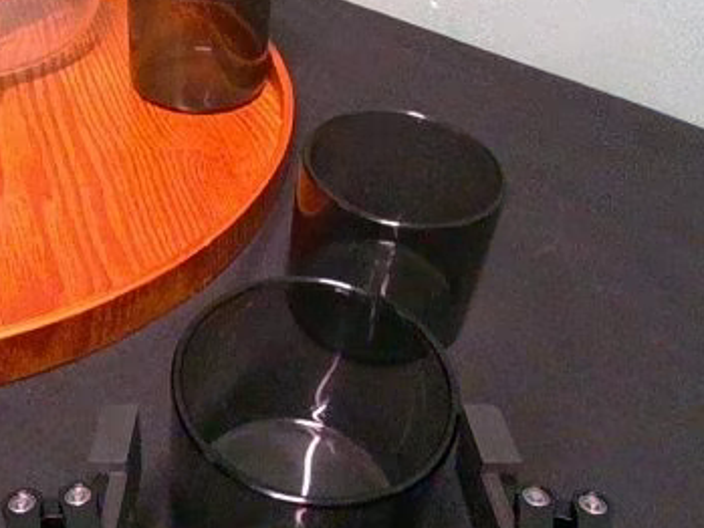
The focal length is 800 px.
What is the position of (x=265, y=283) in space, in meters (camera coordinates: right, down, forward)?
(-0.022, 0.005, 0.204)

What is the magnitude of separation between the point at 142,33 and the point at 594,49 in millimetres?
241

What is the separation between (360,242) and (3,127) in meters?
0.184

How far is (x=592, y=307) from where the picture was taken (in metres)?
0.298

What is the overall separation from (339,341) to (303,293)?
0.72 inches

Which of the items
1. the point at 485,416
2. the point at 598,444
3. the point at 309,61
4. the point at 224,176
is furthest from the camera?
the point at 309,61

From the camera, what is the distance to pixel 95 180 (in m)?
0.305

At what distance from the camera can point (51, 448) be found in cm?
21.9

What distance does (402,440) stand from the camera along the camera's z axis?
21.4 centimetres

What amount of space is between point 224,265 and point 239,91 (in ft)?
0.342

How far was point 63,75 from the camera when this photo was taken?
0.360 m

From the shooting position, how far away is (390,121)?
27.3cm

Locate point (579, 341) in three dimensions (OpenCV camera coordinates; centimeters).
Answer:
(7.7, 2.6, 28.4)

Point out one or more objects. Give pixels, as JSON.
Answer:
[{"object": "glass", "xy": [313, 391]}]

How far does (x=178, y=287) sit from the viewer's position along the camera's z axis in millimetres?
261

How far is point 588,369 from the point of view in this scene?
27.4 cm

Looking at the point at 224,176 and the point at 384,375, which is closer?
the point at 384,375

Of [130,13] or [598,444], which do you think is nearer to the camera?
[598,444]
